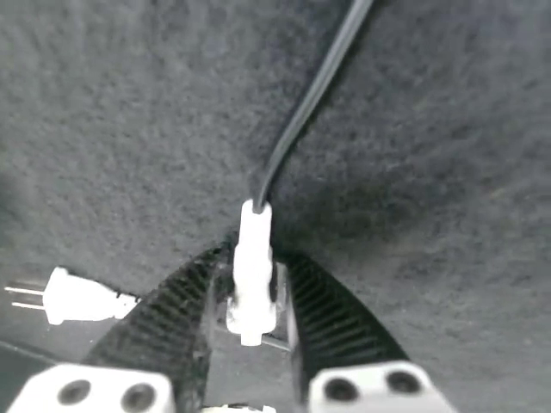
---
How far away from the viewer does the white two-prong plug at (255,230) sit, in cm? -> Approximately 11.0 cm
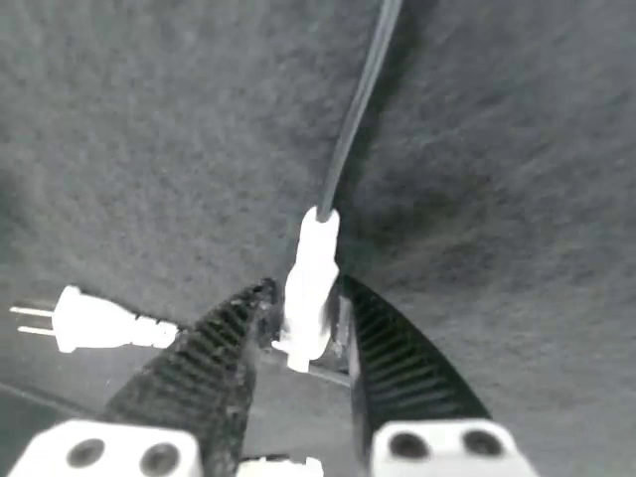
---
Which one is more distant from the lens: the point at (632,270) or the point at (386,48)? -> The point at (632,270)
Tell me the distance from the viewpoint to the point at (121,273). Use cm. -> Approximately 14.0 cm
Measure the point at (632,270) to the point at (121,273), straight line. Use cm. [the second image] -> Approximately 14.1 cm
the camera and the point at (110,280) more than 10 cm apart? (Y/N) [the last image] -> Y
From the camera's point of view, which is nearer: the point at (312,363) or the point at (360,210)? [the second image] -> The point at (360,210)
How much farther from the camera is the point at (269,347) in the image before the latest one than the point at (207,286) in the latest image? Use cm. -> 4.6 cm
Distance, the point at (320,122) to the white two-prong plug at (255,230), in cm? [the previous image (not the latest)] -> Approximately 3.8 cm
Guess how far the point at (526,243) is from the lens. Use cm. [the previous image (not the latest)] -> Approximately 10.3 cm
